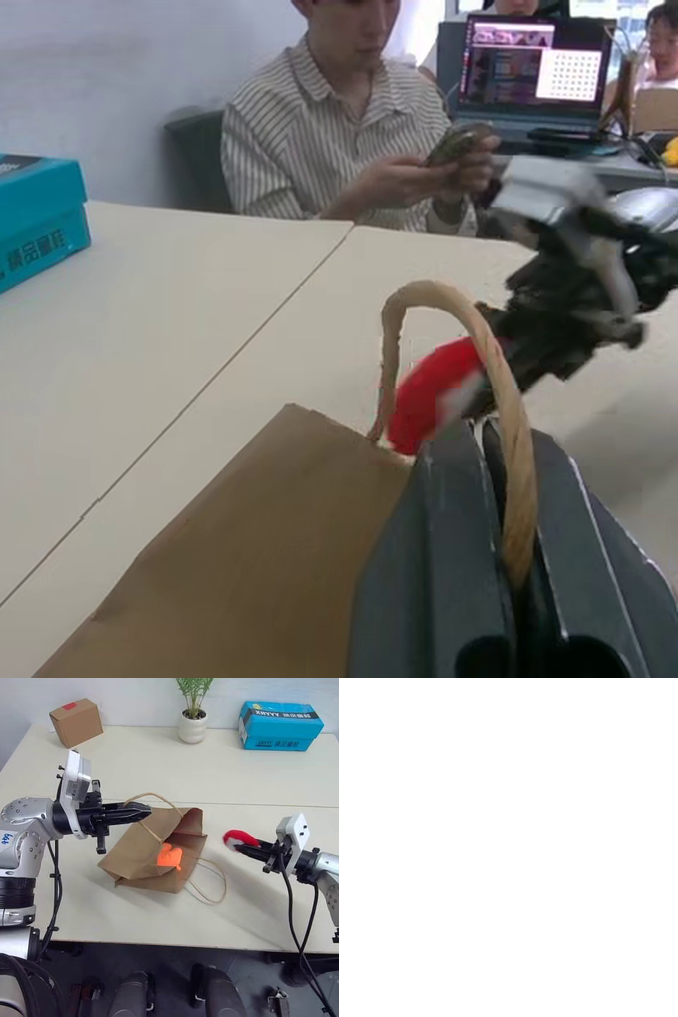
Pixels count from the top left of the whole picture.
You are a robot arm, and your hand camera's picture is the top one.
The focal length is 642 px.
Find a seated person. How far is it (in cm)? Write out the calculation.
Location: (362, 130)
Edges: (230, 99), (449, 120)
Apparent span = √((449 − 230)² + (120 − 99)²) = 220 px
Real span ≈ 34.7 cm
Distance from the camera = focal length × real span ÷ apparent span = 642 × 34.7 ÷ 220 = 101.3 cm
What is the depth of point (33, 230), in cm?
65.4
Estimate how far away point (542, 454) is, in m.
0.079
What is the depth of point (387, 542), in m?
0.068
